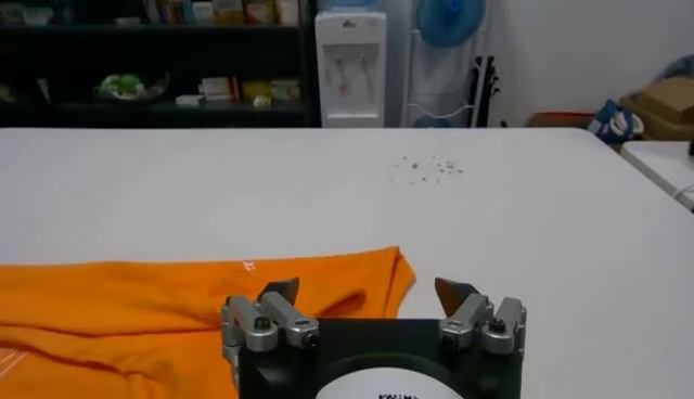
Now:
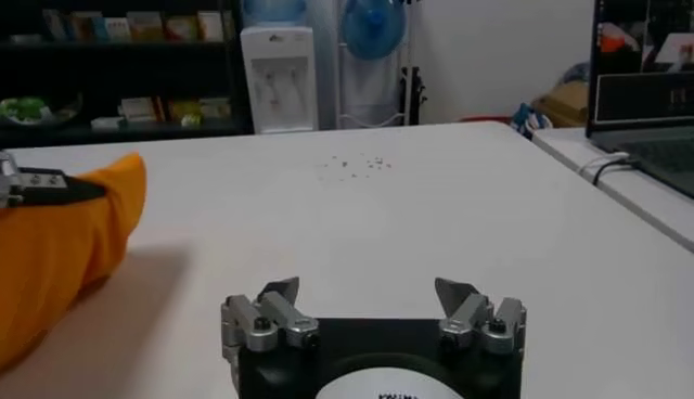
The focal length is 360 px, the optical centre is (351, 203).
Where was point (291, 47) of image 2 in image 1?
[363, 33]
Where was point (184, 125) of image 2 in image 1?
[256, 105]
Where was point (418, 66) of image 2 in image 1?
[493, 56]
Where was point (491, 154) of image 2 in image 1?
[572, 166]
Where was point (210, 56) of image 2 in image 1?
[284, 40]
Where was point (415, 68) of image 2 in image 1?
[490, 58]
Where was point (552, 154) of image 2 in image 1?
[643, 171]
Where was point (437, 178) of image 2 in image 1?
[511, 189]
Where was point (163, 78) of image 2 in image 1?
[239, 60]
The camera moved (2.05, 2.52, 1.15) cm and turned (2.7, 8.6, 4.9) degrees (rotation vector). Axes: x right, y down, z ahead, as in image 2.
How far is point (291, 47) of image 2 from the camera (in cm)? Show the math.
Match in image 1: (363, 33)
Lens distortion: small
Without the rotation = (363, 33) rotated by (-2.7, -8.6, -4.9) degrees = (295, 54)
Parallax in y = 54 − 47 = 7 px, too small to triangulate
Depth by eye ≈ 146.9 cm
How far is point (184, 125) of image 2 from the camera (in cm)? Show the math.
Match in image 1: (256, 105)
Lens distortion: small
Without the rotation = (256, 105) rotated by (-2.7, -8.6, -4.9) degrees = (189, 129)
Parallax in x = 189 − 184 = 5 px, too small to triangulate
Depth by eye ≈ 168.8 cm
